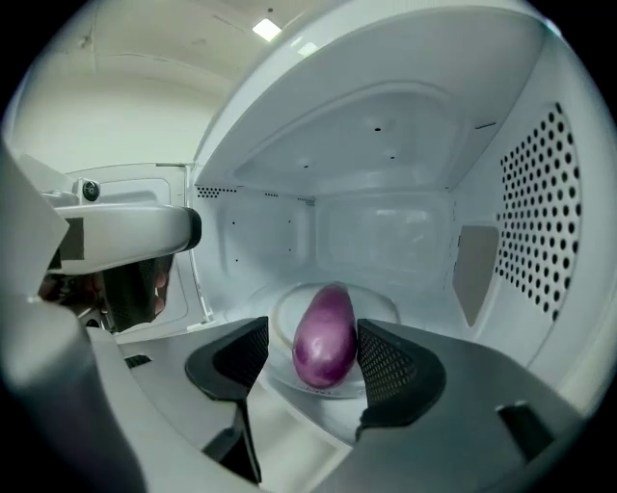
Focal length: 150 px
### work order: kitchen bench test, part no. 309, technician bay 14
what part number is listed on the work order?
309

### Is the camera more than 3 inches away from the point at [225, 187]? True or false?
true

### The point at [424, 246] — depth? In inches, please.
9.3 inches from the camera.

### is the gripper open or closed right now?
open

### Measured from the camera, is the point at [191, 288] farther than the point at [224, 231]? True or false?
false

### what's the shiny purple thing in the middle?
an eggplant

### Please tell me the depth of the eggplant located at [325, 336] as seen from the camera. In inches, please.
3.0 inches or so.

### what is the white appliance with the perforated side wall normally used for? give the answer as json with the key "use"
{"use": "heating food"}

